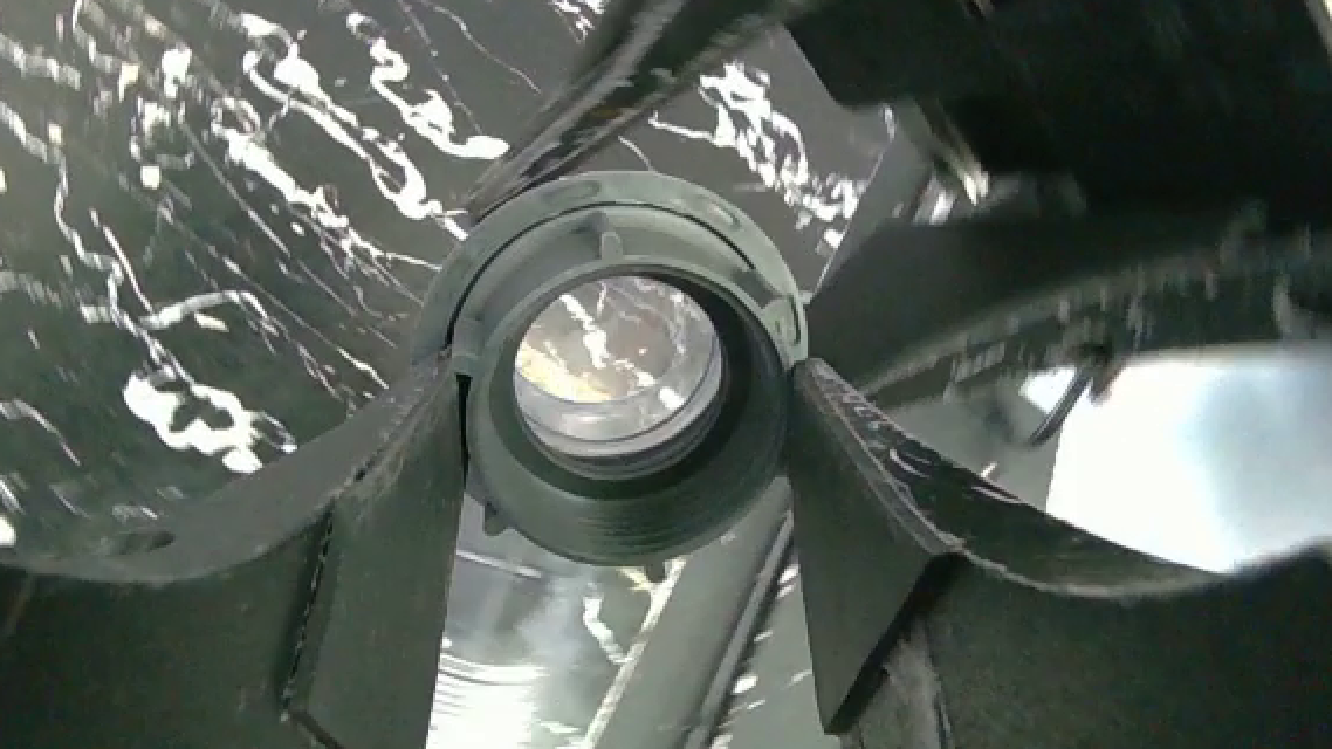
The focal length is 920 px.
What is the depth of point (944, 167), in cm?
19.8
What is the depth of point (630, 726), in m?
0.330
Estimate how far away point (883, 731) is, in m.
0.090
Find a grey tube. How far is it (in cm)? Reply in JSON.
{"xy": [623, 518], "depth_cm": 15.0}
